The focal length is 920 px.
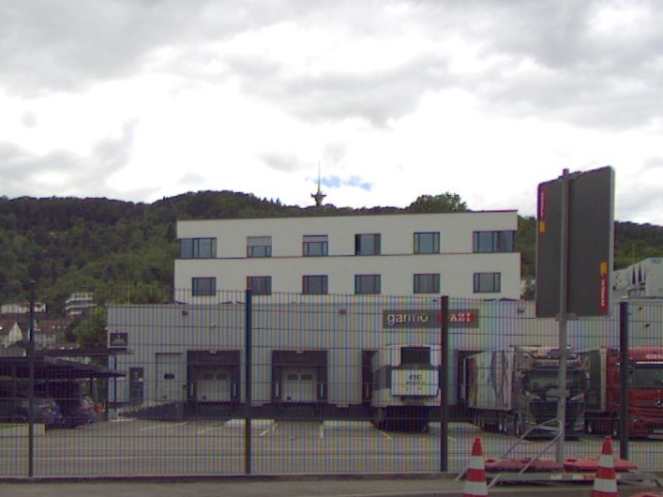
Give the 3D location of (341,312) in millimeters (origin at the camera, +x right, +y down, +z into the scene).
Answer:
(468, 3841, 58904)

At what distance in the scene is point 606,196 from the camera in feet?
37.1

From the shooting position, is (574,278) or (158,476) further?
(574,278)

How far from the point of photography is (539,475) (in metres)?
11.2

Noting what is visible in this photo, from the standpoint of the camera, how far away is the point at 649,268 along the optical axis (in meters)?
62.0

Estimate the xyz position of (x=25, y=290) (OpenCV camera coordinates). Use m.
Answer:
(-3.33, 0.40, 9.75)

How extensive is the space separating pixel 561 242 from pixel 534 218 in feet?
1.93

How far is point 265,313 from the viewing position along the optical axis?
193ft

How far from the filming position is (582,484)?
1038 cm

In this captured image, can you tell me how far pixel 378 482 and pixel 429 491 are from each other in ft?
1.85

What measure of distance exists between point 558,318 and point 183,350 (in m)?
48.1

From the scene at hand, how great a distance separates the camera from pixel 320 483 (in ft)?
31.4

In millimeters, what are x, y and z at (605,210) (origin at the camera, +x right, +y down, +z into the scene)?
(2911, -353, 11247)

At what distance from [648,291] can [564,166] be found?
5013cm

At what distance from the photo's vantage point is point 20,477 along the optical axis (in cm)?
911

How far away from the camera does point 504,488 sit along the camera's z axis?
33.8 ft

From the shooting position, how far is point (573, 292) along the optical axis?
11.5m

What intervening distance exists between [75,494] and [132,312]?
5158cm

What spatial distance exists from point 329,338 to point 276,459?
151 feet
